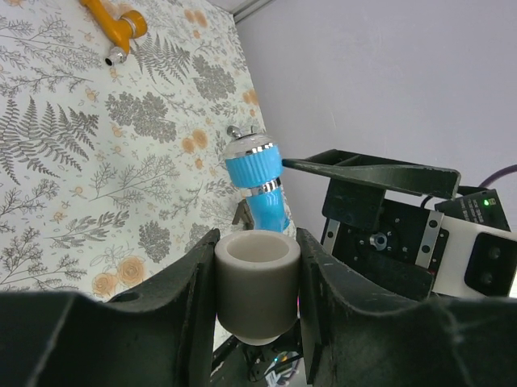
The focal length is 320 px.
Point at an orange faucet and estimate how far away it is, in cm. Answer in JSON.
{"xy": [132, 26], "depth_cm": 49.4}
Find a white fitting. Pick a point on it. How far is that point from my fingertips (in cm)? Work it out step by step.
Where the fingertips would meet: pixel (259, 236), depth ~ 14.9 cm
White fitting: pixel (243, 288), depth ~ 11.1 cm
Ahead = object depth - fingertip depth = 11.1 - 14.9 = -3.8 cm
Right of the fingertips ~ -0.5 cm
Down from the fingertips ~ 1.3 cm
Straight-line distance = sqrt(ahead**2 + right**2 + down**2) = sqrt((-3.8)**2 + (-0.5)**2 + 1.3**2) = 4.0 cm
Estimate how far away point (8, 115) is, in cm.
35.1
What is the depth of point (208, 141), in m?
0.635
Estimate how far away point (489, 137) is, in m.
0.662
